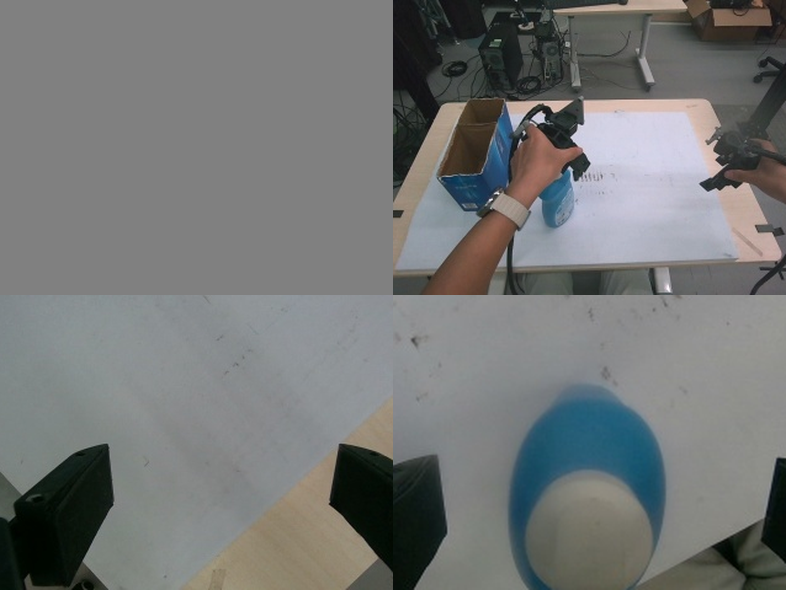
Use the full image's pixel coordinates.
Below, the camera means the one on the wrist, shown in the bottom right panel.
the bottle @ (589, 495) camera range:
8.9 centimeters
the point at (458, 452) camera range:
27.3 centimeters
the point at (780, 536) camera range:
9.3 centimeters
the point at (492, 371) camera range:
26.3 centimeters
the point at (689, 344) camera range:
26.4 centimeters
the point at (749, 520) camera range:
28.8 centimeters
